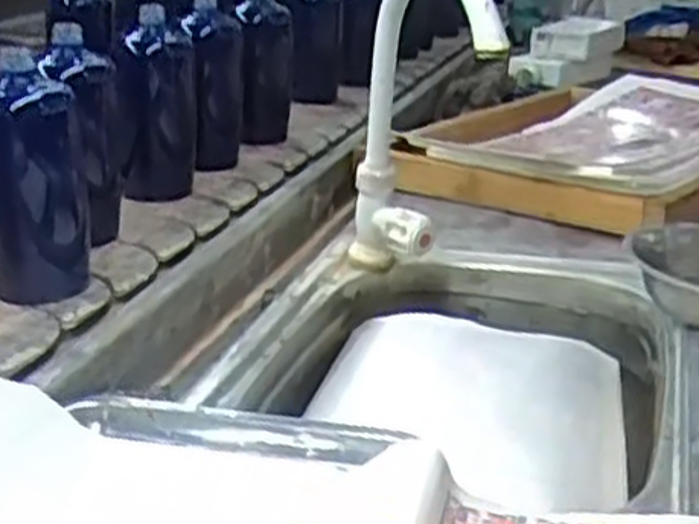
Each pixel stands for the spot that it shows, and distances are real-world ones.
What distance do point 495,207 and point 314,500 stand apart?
0.597 metres

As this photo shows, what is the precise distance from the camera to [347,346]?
0.954 metres

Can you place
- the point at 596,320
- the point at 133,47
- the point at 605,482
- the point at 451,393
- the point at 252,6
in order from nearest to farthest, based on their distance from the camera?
1. the point at 605,482
2. the point at 451,393
3. the point at 596,320
4. the point at 133,47
5. the point at 252,6

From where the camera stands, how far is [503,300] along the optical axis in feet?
3.325

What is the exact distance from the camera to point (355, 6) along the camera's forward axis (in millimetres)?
1668

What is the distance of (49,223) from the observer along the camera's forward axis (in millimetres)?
876

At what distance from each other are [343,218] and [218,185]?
146 mm

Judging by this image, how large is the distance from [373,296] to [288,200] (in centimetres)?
17.7

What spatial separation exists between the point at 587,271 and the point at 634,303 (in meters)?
0.065

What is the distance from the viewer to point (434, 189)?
1.281 meters

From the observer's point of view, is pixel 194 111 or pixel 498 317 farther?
pixel 194 111

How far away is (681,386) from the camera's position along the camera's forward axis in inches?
29.07

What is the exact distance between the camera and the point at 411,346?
91.8 cm

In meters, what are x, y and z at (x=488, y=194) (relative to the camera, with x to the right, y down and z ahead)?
(0.153, -0.075, 1.154)

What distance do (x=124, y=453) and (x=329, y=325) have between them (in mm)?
301

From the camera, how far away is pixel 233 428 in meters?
0.642

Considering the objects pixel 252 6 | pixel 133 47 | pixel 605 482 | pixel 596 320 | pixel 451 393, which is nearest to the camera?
pixel 605 482

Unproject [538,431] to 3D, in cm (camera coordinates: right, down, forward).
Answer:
(14.6, 13.1, 80.6)

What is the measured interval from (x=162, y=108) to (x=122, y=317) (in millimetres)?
386

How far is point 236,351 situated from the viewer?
2.652 ft

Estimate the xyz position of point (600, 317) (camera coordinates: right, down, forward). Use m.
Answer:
(0.232, 0.051, 0.962)

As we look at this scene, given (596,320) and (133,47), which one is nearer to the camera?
(596,320)

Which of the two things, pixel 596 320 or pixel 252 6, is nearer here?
pixel 596 320
